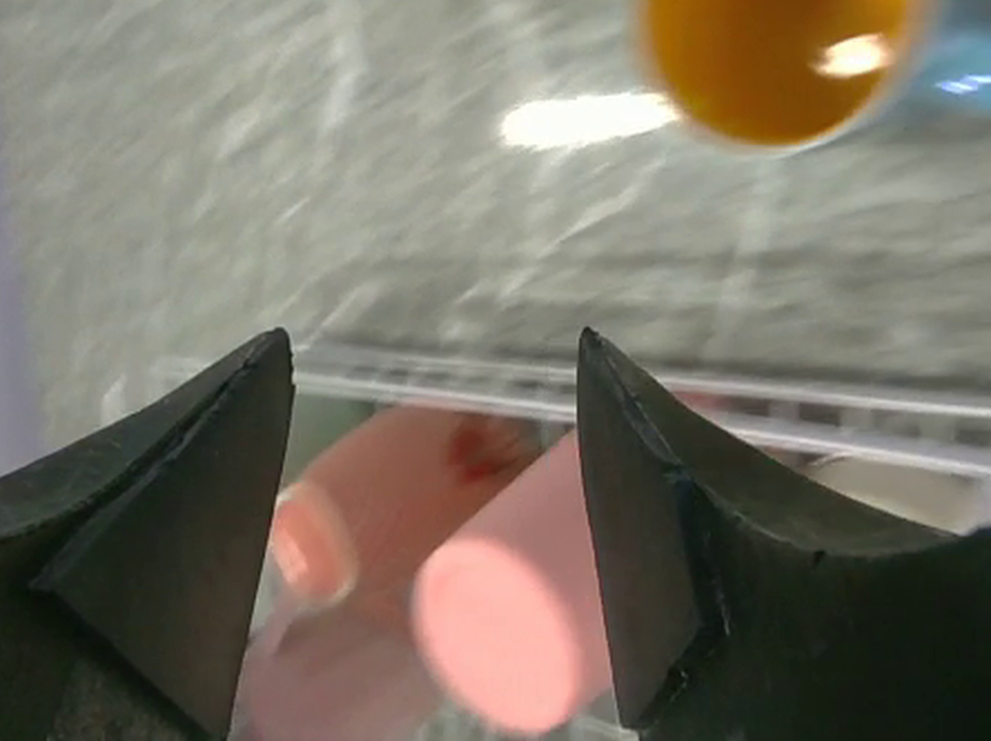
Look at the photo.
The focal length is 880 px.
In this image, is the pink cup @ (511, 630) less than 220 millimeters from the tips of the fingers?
Yes

